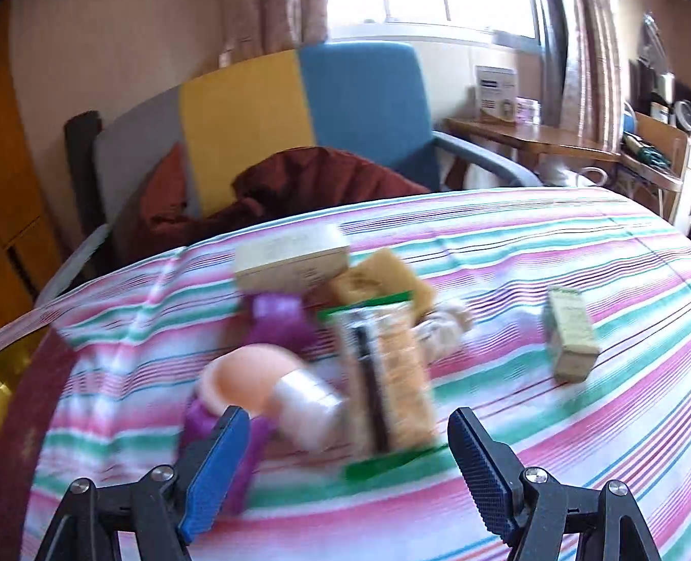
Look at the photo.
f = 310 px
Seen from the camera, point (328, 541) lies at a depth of 11.2 cm.
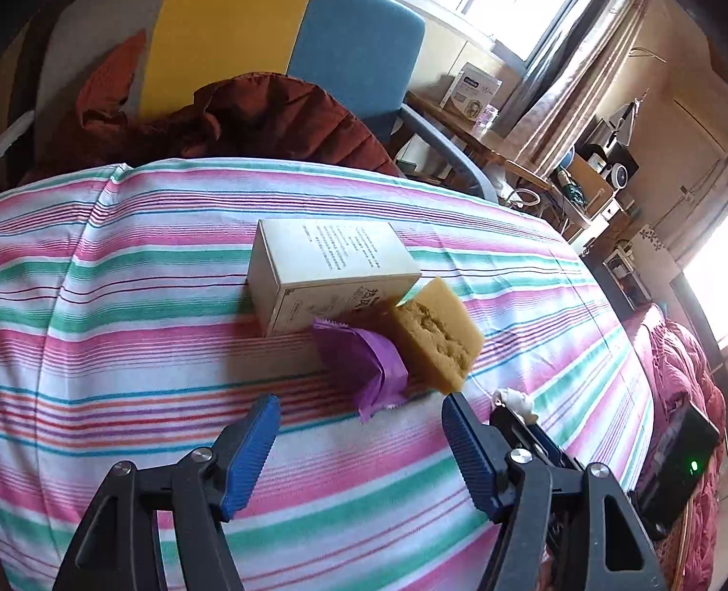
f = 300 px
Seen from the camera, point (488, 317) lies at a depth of 27.6 cm.
